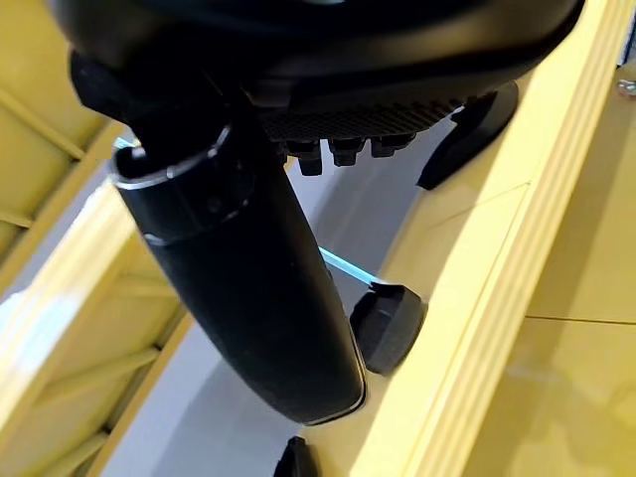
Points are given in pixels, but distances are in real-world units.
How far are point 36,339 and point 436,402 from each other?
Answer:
36.4 cm
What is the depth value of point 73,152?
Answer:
59.9 cm
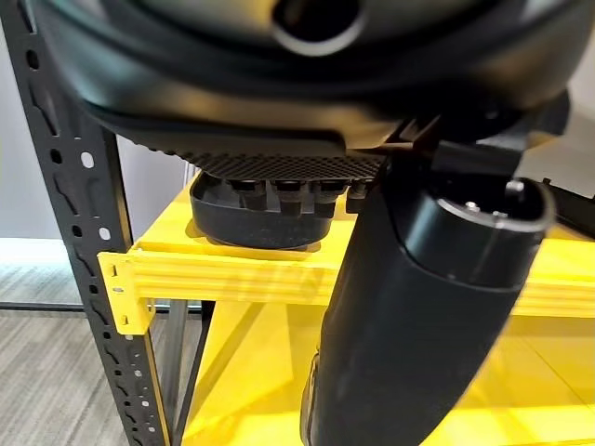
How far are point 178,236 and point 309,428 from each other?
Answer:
25.4 cm
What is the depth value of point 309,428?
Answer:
9.5 cm
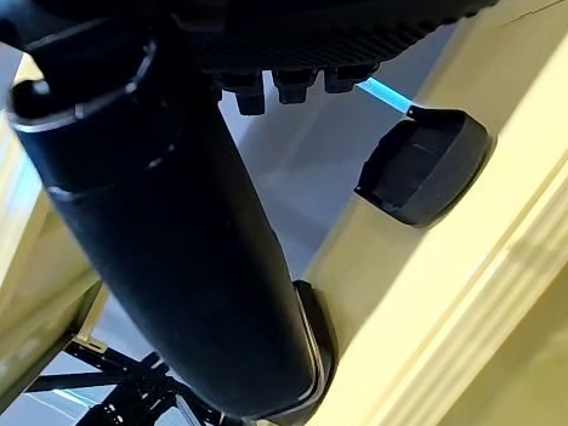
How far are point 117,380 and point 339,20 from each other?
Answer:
95.4 cm
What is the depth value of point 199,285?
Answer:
9.7 cm
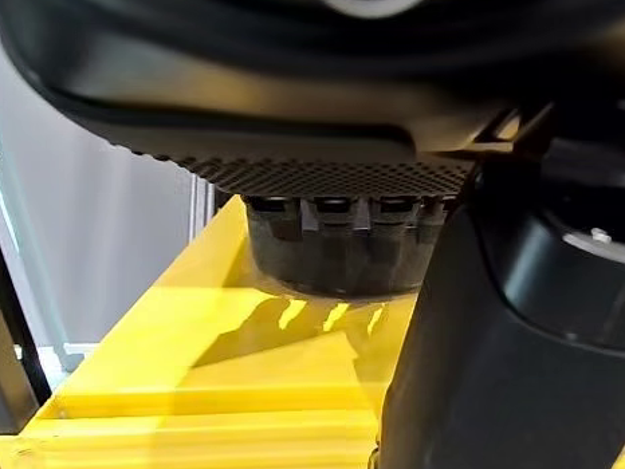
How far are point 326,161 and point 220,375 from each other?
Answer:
14.3 cm
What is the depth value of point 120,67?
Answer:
5.5 cm
